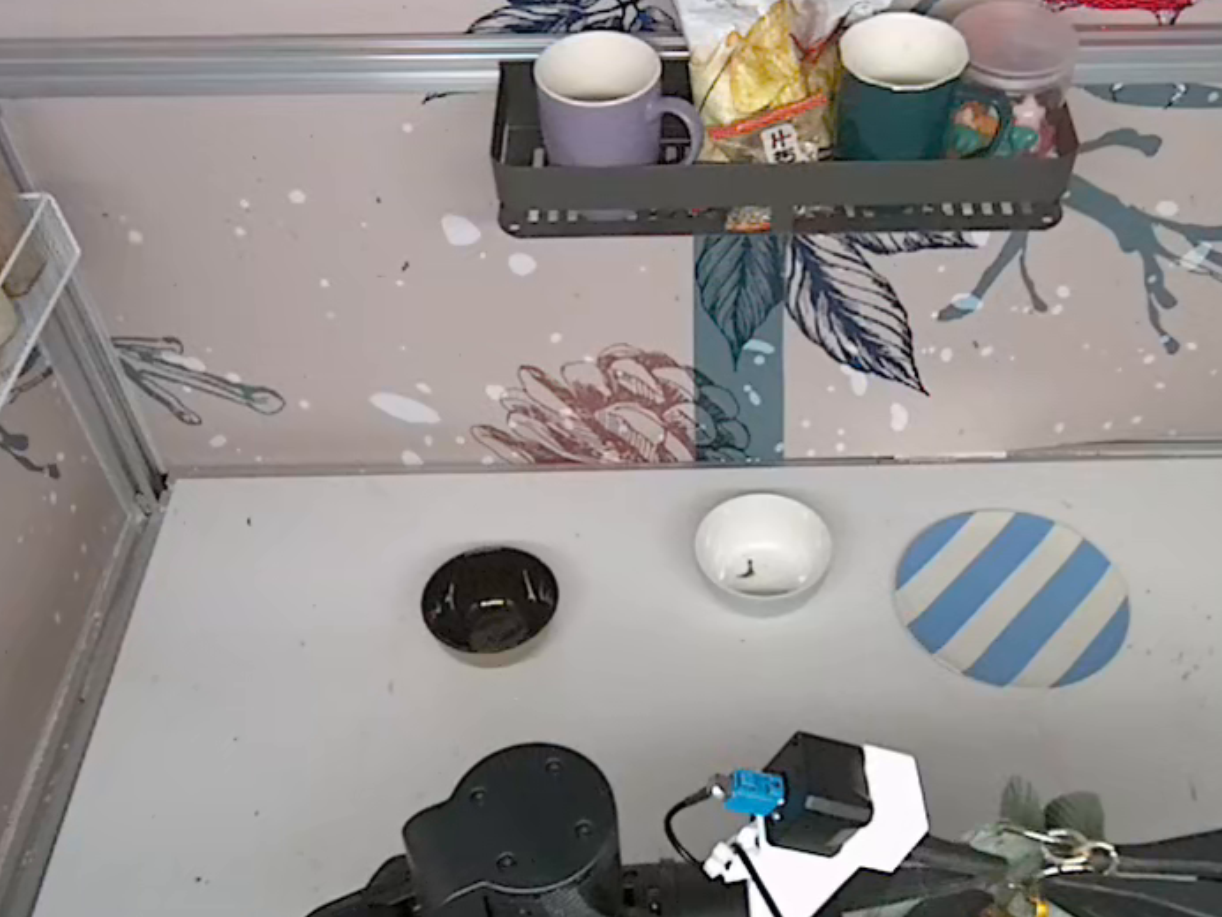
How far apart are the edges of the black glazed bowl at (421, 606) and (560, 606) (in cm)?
11.5
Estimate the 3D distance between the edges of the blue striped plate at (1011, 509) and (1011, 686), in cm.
18.1
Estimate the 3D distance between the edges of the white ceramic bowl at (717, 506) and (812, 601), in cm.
11.9
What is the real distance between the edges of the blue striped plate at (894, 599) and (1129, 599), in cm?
20.7
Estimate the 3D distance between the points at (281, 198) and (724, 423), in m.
0.45
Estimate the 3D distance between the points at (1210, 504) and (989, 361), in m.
0.25
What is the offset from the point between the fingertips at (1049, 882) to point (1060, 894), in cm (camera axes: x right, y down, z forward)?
0.3, 0.4, -0.3
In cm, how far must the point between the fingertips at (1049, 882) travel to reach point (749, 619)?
61.8
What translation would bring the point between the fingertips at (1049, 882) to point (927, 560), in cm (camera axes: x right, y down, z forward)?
7.9, -12.8, 67.1
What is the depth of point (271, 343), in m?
1.18
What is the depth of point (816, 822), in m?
0.41
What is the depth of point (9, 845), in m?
1.04
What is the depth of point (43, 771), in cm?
108.2
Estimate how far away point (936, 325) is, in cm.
120.2
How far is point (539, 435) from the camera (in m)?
1.26
